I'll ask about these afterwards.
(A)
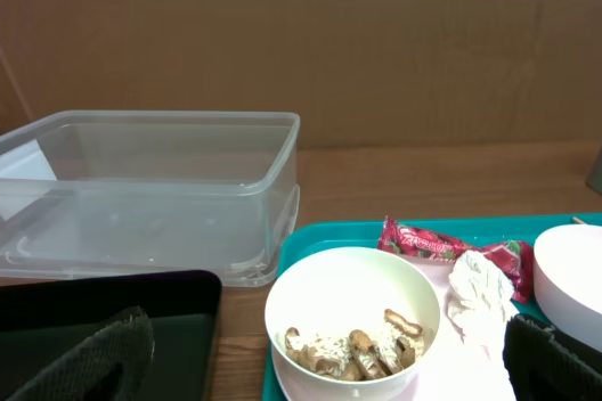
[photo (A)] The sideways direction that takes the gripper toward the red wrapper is right.
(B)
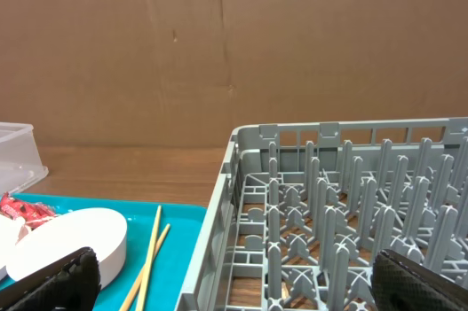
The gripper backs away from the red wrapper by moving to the right.
